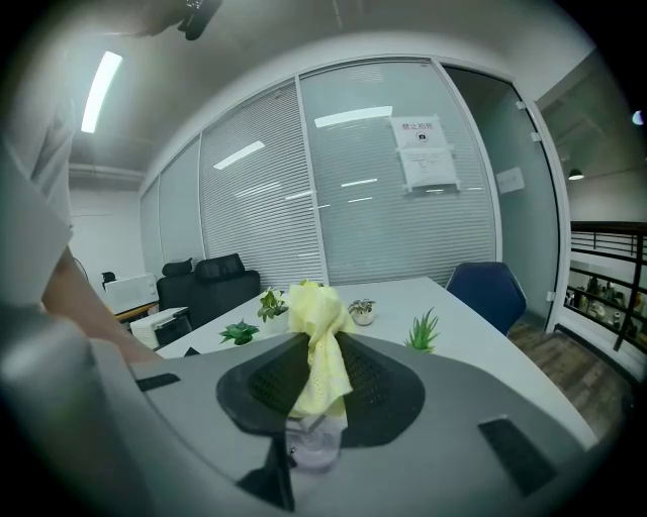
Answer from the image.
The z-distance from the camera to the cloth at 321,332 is 0.101 m.
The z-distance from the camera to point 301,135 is 0.861 m.
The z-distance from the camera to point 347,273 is 0.909 m.
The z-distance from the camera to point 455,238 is 0.706 m.
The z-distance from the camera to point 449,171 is 0.654 m.
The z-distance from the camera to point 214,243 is 1.171 m.
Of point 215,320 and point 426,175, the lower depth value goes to point 215,320.
